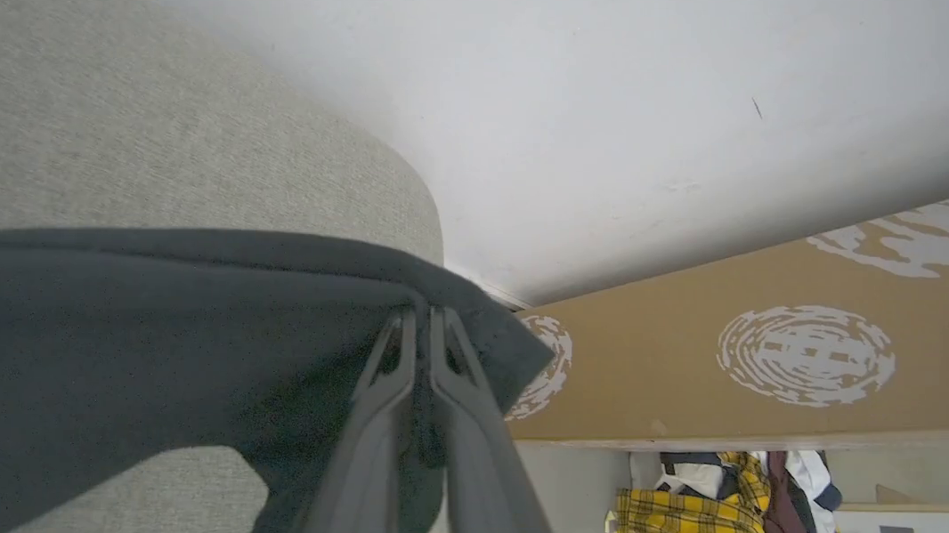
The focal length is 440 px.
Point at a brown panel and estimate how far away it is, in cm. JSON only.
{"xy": [657, 372], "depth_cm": 63.1}
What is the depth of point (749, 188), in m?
0.556
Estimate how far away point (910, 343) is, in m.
0.420
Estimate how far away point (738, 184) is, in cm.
55.0
